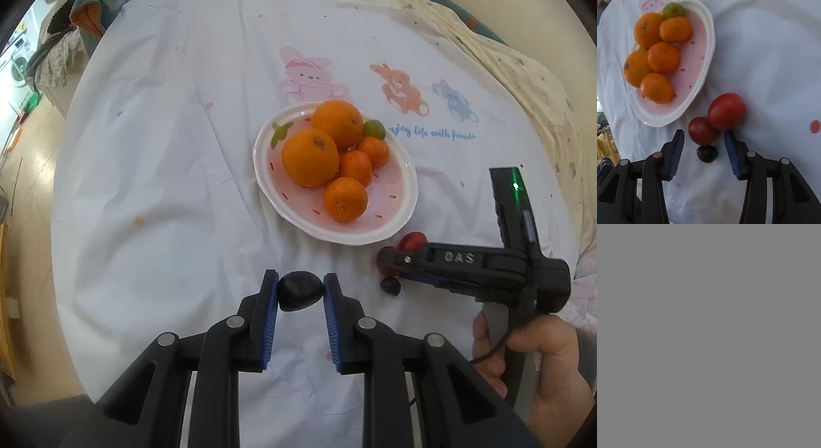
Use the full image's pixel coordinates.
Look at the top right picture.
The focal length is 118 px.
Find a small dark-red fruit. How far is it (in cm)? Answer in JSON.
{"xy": [702, 131], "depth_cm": 11.5}
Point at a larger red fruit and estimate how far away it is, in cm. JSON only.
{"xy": [726, 111], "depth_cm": 9.7}
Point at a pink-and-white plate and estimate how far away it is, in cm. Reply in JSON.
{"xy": [709, 38], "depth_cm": 10.3}
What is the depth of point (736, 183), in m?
0.11
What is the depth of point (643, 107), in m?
0.18
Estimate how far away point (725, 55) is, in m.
0.11
